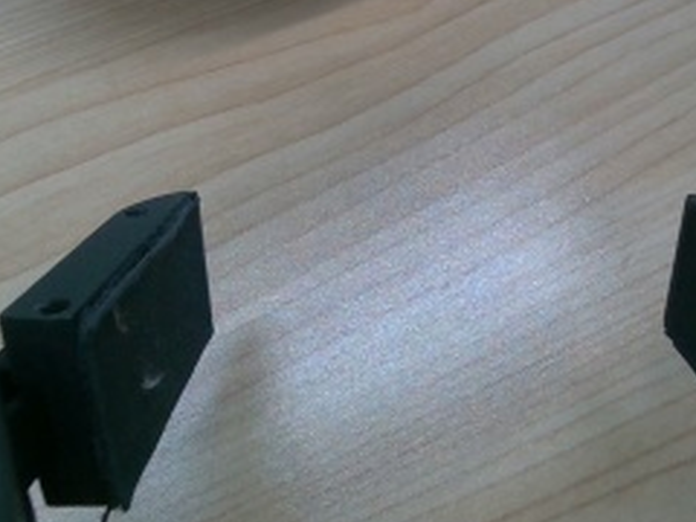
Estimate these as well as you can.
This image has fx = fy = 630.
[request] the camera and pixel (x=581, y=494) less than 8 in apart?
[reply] Yes
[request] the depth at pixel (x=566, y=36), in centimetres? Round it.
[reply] Roughly 15 cm
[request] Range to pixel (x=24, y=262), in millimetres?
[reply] Roughly 130 mm
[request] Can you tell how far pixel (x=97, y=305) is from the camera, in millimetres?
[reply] Roughly 72 mm
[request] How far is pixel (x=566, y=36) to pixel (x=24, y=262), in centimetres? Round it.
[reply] Roughly 13 cm
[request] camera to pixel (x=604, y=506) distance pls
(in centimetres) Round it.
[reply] Roughly 11 cm
